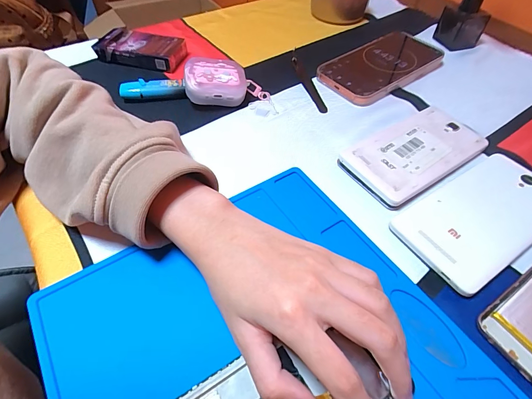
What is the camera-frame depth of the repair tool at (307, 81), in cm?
38.8
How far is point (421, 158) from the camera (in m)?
0.299
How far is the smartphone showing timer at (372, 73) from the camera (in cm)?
40.1
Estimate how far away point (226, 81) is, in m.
0.332
